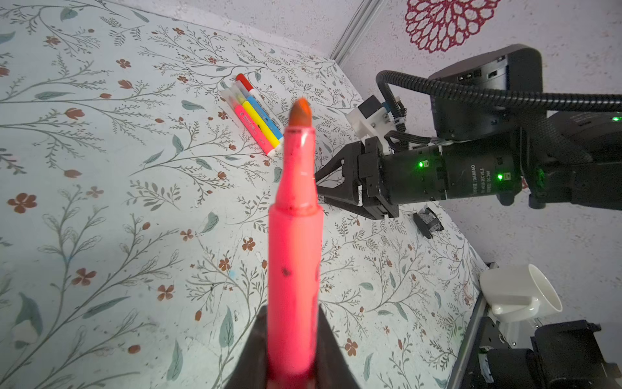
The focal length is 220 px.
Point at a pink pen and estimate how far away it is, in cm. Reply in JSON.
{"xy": [227, 95], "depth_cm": 36.4}
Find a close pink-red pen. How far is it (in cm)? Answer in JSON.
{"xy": [296, 214], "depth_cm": 5.4}
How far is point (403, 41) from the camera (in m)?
0.616
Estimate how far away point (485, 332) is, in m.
0.384
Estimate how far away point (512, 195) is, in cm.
19.6
